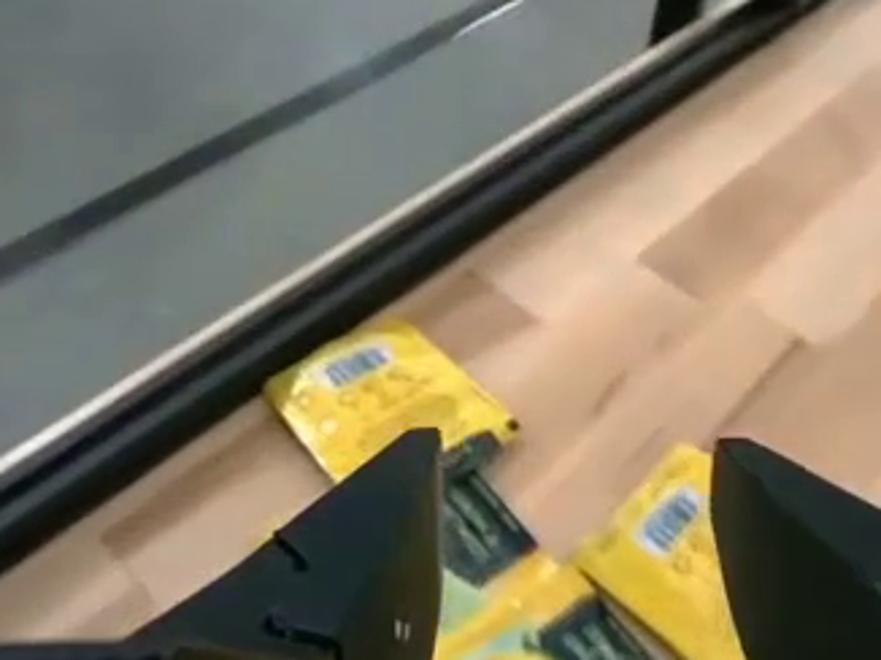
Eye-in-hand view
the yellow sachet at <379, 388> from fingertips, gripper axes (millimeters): left 58, down 76, forward 192
